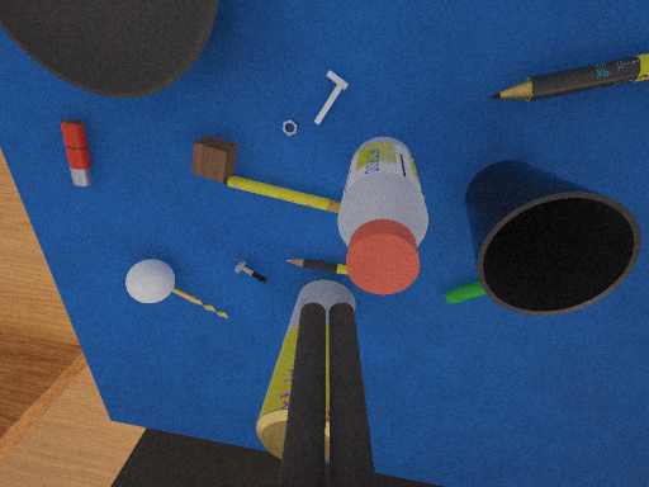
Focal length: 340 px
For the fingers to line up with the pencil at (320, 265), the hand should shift 0.6 cm left.
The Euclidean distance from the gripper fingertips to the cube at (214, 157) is 15.5 cm.
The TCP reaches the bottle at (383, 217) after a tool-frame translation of 2.4 cm right, 3.2 cm up and 2.5 cm forward.
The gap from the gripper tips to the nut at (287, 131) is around 15.1 cm.
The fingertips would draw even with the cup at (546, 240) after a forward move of 9.2 cm.
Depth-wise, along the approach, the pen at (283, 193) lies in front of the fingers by 13.9 cm.
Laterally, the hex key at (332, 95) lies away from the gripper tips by 0.3 cm right.
